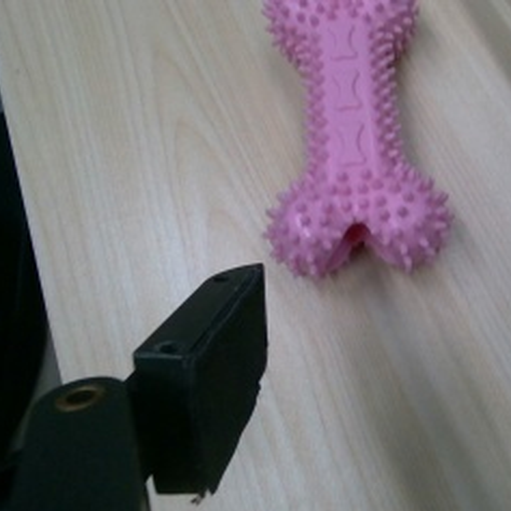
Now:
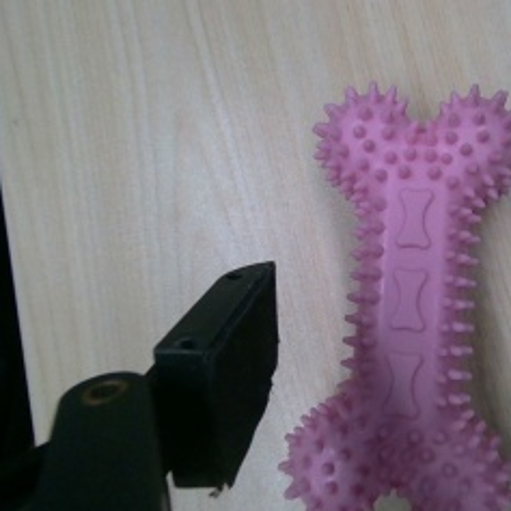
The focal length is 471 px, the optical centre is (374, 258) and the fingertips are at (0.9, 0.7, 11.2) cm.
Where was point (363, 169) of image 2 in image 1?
[300, 20]
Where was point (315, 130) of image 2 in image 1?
[264, 8]
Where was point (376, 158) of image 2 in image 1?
[309, 10]
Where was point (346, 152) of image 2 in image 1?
[286, 10]
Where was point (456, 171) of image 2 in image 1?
[368, 9]
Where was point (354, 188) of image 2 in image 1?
[296, 36]
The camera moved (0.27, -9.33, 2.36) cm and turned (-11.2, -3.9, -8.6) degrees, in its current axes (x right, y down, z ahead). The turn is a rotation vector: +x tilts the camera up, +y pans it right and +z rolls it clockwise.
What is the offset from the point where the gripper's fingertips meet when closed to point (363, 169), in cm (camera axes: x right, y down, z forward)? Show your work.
Match in image 1: (300, 20)
Lens distortion: small
Corrected for the turn = (300, 20) rotated by (11.2, 3.9, 8.6) degrees = (373, -115)
Parallax in y = -115 - 169 = -284 px
Pixels from centre = -115 - 258 = -373 px
Depth = (focal length * move down - pixels from centre * move ahead) / parallax = (471 * (-9.33) - (-373) * 2.36) / (-284) = (-4394.43 - (-880.28)) / (-284) = -3514.15 / (-284) = 12.4 cm
Right of the camera = (x - centre x) * depth / focal length = (363 - 374) * 12.4 / 471 = -0.3 cm
Down from the camera = (y - centre y) * depth / focal length = (169 - 258) * 12.4 / 471 = -2.3 cm
From the fingertips = (right, down, depth) - fingertips = (-0.3, -2.3, 12.4) - (0.9, 0.7, 11.2) = (-1.2, -3.0, 1.2) cm
Between the fingers? no
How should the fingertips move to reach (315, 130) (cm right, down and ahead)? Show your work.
Match in image 1: (264, 8)
Lens distortion: small
Corrected for the turn = (264, 8) rotated by (11.2, 3.9, 8.6) degrees = (335, -135)
Parallax in y = -135 - 130 = -265 px
Pixels from centre = -135 - 258 = -393 px
Depth = (focal length * move down - pixels from centre * move ahead) / parallax = (471 * (-9.33) - (-393) * 2.36) / (-265) = (-4394.43 - (-927.48)) / (-265) = -3466.95 / (-265) = 13.1 cm
Right of the camera = (x - centre x) * depth / focal length = (315 - 374) * 13.1 / 471 = -1.6 cm
Down from the camera = (y - centre y) * depth / focal length = (130 - 258) * 13.1 / 471 = -3.6 cm
From the fingertips = (right, down, depth) - fingertips = (-1.6, -3.6, 13.1) - (0.9, 0.7, 11.2) = (-2.5, -4.3, 1.9) cm
Between the fingers? no
